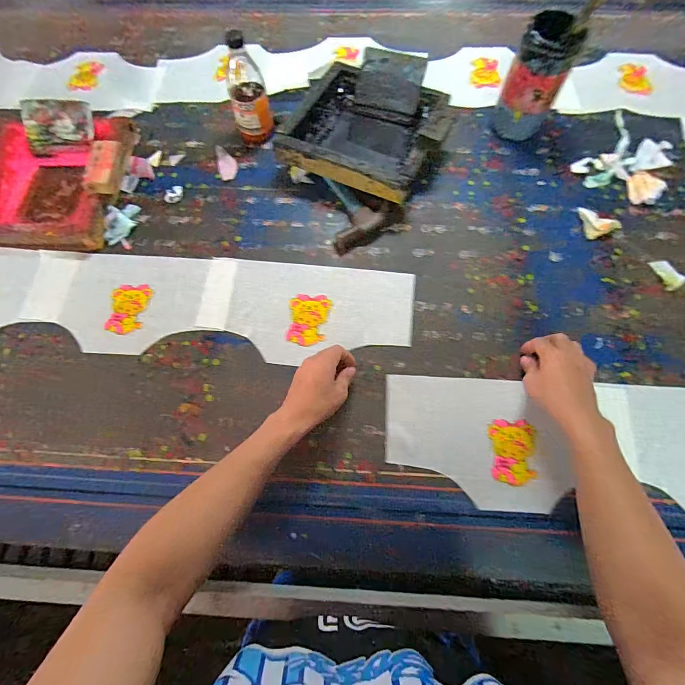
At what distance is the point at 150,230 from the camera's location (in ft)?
2.153

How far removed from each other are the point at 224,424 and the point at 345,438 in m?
0.181

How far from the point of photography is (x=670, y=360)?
0.553m

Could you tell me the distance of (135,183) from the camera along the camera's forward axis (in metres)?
0.697

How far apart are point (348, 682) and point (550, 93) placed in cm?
84.3

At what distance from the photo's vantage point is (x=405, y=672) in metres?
0.316

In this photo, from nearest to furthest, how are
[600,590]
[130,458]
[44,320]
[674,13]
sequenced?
[600,590]
[130,458]
[44,320]
[674,13]

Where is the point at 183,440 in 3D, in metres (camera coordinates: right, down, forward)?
(-0.233, 0.143, 0.538)

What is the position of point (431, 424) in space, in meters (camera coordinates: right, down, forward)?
(0.129, 0.119, 0.530)

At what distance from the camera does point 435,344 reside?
0.578 m

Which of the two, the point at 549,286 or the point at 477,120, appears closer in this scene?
the point at 549,286

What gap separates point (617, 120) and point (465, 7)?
452 mm

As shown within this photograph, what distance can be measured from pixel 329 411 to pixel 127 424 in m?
0.315

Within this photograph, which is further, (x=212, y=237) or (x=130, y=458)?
(x=212, y=237)

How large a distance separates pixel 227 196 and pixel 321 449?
0.487m

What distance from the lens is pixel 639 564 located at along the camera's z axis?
0.351 m

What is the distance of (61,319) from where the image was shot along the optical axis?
60.0cm

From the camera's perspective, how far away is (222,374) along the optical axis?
56.8cm

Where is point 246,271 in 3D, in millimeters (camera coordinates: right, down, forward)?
(-162, -121, 619)

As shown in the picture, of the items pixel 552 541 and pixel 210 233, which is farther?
pixel 210 233

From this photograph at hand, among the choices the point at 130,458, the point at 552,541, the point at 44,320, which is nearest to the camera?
the point at 552,541

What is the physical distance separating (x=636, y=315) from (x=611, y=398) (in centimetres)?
14.4

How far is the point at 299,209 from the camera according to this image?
66.8 cm
